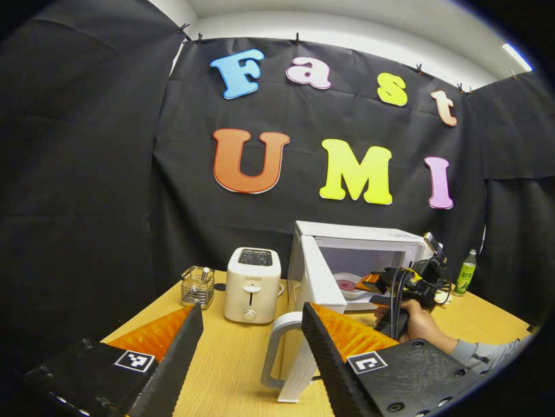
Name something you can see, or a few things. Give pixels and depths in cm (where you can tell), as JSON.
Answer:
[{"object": "wire basket", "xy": [198, 286]}, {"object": "green bottle", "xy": [466, 272]}, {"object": "toaster", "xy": [252, 285], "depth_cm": 42.2}]

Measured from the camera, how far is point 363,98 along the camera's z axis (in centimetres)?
85.8

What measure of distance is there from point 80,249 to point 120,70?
720 millimetres

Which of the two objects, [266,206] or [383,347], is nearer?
[383,347]

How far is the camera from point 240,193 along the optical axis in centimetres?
83.1

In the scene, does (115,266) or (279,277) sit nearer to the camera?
(279,277)

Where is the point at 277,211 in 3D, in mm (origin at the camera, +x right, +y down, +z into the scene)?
(-1, 14, 844)

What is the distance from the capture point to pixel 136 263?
0.70m

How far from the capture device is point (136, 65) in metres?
0.54

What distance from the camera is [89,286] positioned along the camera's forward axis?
479mm

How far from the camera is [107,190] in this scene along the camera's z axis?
0.56m

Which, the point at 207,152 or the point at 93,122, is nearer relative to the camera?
the point at 93,122

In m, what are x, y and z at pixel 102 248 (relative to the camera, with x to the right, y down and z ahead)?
(-0.580, 0.151, 0.547)

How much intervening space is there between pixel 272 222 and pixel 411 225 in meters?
0.62

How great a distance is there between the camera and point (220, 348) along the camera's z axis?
321 mm

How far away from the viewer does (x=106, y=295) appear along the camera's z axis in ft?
1.79

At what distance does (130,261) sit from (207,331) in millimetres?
515

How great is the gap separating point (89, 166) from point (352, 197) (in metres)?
0.97
